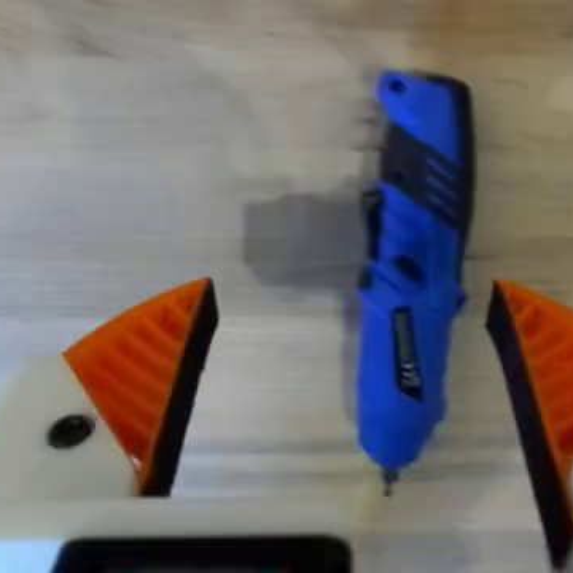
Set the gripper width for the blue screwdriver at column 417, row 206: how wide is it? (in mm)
Around 50 mm, I'd say.
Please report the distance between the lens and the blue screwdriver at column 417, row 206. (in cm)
27.3 cm from the camera.
